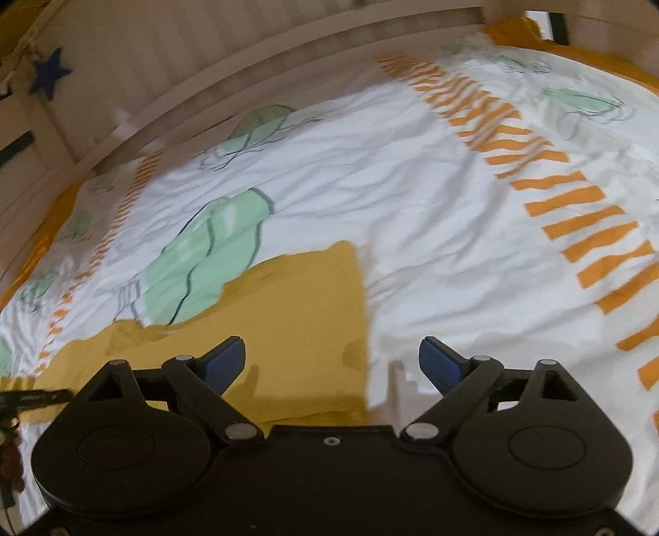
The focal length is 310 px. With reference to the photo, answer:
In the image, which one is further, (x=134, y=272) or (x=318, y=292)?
(x=134, y=272)

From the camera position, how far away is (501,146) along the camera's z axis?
0.280 meters

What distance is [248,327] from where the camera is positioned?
0.771 ft

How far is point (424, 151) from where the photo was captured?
34.2 centimetres

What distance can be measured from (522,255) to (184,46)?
3.710ft

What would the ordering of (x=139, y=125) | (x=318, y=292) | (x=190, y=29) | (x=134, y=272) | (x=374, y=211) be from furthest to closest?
(x=139, y=125), (x=190, y=29), (x=134, y=272), (x=374, y=211), (x=318, y=292)

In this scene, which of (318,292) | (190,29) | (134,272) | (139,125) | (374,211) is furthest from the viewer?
(139,125)

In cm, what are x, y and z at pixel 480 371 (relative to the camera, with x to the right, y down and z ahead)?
(4.4, 2.9, 8.2)

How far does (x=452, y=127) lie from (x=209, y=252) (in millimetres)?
360

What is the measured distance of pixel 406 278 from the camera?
22.0cm

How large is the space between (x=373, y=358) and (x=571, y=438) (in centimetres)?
14.5

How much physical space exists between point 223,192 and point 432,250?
13.99 inches

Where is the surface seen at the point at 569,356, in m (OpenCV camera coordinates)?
(0.131, 0.046, 0.131)

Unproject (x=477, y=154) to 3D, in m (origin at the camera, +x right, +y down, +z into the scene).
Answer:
(0.154, -0.127, 0.290)

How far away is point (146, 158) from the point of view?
85.2 centimetres

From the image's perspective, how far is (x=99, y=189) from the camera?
0.800m

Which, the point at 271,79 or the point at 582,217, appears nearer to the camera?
the point at 582,217

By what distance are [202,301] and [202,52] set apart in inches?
37.16

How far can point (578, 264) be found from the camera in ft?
0.536

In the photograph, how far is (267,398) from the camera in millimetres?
185

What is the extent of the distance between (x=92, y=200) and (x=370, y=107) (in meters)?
0.906

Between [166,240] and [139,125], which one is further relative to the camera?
[139,125]

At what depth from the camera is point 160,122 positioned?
0.907 m
